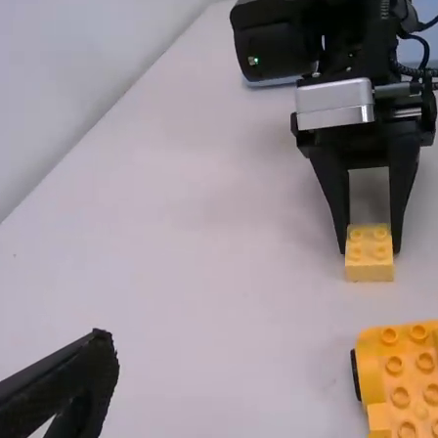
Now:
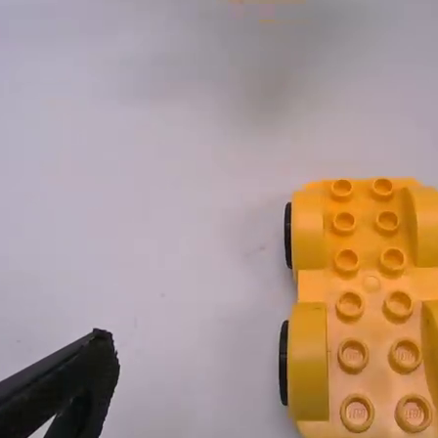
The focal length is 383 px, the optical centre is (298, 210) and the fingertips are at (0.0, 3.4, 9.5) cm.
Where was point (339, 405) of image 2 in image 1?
out of view
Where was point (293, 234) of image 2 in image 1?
[360, 375]
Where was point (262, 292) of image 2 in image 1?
[341, 421]
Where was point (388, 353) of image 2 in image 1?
out of view
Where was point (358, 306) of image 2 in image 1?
[413, 431]
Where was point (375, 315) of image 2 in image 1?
out of view
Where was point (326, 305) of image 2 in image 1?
[390, 432]
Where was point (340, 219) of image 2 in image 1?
[391, 361]
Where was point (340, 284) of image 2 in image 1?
[399, 415]
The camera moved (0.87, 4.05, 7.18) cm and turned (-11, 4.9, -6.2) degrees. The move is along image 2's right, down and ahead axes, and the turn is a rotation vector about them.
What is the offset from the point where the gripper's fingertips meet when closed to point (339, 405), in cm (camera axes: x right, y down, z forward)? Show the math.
Match in image 1: out of view, so can't triangulate
Depth ≈ 11.1 cm
Right of the camera = (x − centre x) × depth ÷ focal length = (339 − 298) × 11.1 ÷ 383 = 1.2 cm
Down from the camera = (y − centre y) × depth ÷ focal length = (405 − 210) × 11.1 ÷ 383 = 5.7 cm
Offset = (right, down, depth) − fingertips = (1.2, 5.7, 11.1) − (0.0, 3.4, 9.5) = (1.2, 2.3, 1.6) cm
Between the fingers? no
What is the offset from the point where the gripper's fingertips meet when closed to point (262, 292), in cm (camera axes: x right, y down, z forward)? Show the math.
Match in image 1: (341, 421)
Lens distortion: small
With the camera's turn undone = (341, 421) rotated by (11, -4.9, 6.2) degrees = (289, 334)
Shift in y = 334 − 292 = 42 px
Pixels from centre = 334 − 210 = 124 px
Depth = (focal length × move down − pixels from centre × move ahead) ÷ shift = (383 × 4.05 − 124 × 7.18) ÷ 42 = (1551.15 − 890.32) ÷ 42 = 660.83 ÷ 42 = 15.7 cm
Right of the camera = (x − centre x) × depth ÷ focal length = (262 − 298) × 15.7 ÷ 383 = -1.5 cm
Down from the camera = (y − centre y) × depth ÷ focal length = (292 − 210) × 15.7 ÷ 383 = 3.4 cm
Offset = (right, down, depth) − fingertips = (-1.5, 3.4, 15.7) − (0.0, 3.4, 9.5) = (-1.5, 0.0, 6.2) cm
Between the fingers? no
